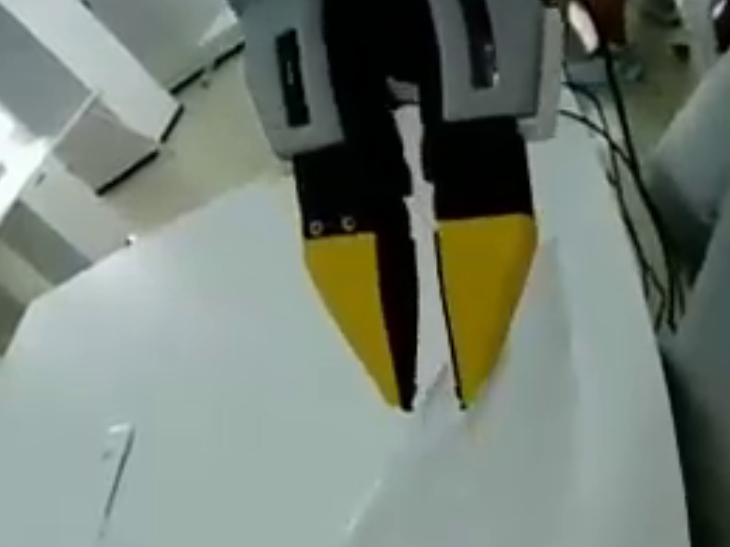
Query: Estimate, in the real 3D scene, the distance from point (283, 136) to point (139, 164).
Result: About 443.6 cm.
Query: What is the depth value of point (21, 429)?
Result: Estimated at 83.4 cm.
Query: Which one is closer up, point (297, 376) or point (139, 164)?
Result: Going with point (297, 376).
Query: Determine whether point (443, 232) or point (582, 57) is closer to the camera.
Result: Point (443, 232), I think.
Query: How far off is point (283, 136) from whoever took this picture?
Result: Maybe 15.4 cm.
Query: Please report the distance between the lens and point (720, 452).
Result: It's roughly 30.4 cm from the lens.
